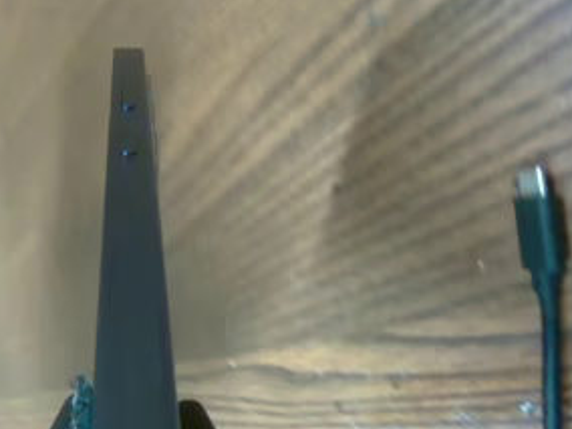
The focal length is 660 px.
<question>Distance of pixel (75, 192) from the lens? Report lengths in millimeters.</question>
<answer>413 mm</answer>
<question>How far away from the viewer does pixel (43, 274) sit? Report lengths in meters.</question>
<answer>0.466 m</answer>
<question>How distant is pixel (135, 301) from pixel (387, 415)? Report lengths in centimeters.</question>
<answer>17.4 cm</answer>
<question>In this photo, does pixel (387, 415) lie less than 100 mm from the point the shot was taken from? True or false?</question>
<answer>False</answer>
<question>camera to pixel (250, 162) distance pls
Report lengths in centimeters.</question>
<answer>28.3 cm</answer>
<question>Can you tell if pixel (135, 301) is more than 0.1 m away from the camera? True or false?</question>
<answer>False</answer>
